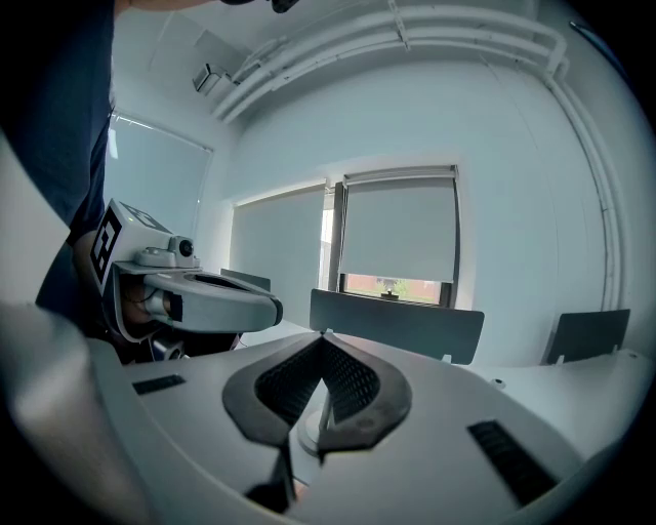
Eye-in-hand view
Question: Is it pixel (232, 210) or pixel (283, 198) that's farther from the camera?
Answer: pixel (232, 210)

Question: is pixel (213, 249) further away than 3.5 m from cam
Write 1 for yes and 0 for no.
Answer: 0

Question: What's the camera's distance to pixel (329, 206)? (in metres) Number only.
Answer: 1.15

Question: Straight-line distance, pixel (185, 293) to pixel (232, 210)? (in metres) Number only.
Answer: 2.05

Question: Looking at this photo, is pixel (185, 293) or pixel (212, 163) farther from where the picture was taken?
Answer: pixel (212, 163)

Question: Give me the depth of pixel (246, 234). (in metres) Number only.
Answer: 1.53

